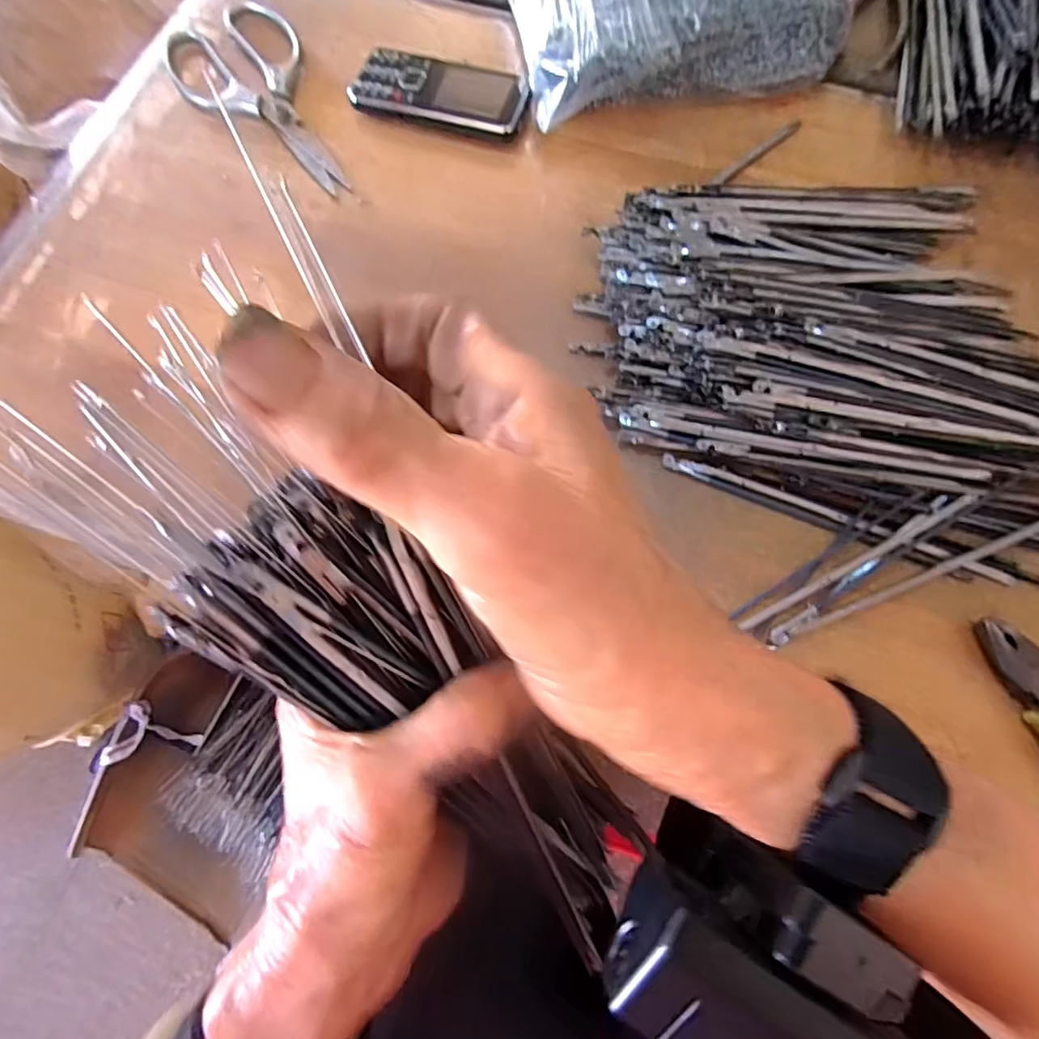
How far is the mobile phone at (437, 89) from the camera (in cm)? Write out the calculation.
Opposite edges: (355, 77), (526, 110)
Real size across the view ≈ 12.3 cm
Size in the image = √((526 − 355)² + (110 − 77)²) = 174 px
Focal length ≈ 570 px
Distance = focal length × real size / size in the image = 570 × 12.3 / 174 = 40.3 cm
